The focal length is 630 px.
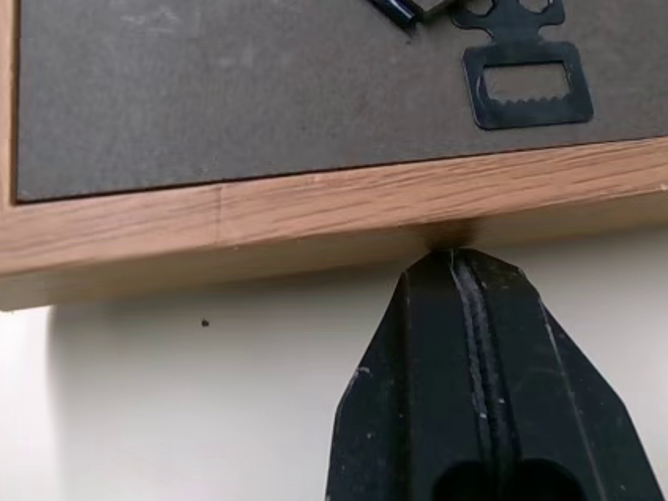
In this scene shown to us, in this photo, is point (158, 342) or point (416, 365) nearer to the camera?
point (416, 365)

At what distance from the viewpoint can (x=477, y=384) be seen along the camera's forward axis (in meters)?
0.065

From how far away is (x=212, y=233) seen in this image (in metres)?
0.085

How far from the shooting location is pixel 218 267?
0.092 metres

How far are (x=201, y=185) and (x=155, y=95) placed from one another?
1.6cm

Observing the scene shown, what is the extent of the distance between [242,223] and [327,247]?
0.013 meters

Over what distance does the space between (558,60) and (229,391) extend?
3.07 inches

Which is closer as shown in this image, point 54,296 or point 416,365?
point 416,365

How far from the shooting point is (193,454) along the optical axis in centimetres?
10.5

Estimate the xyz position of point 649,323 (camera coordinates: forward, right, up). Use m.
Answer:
(0.111, 0.058, -0.014)

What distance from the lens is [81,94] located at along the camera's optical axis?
92 mm

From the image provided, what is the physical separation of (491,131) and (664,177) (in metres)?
0.028

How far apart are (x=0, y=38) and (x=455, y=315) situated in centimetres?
7.7

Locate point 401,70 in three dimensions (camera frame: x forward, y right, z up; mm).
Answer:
(96, 11, 28)

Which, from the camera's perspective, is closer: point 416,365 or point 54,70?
point 416,365

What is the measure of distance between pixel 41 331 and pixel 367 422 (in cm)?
7.3

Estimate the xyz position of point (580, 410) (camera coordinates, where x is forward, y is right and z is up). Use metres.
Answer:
(0.063, 0.025, -0.016)

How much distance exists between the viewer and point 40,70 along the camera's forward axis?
93mm

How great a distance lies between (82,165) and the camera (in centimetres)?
8.7

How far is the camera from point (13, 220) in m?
0.084

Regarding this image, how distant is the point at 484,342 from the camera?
0.069 meters
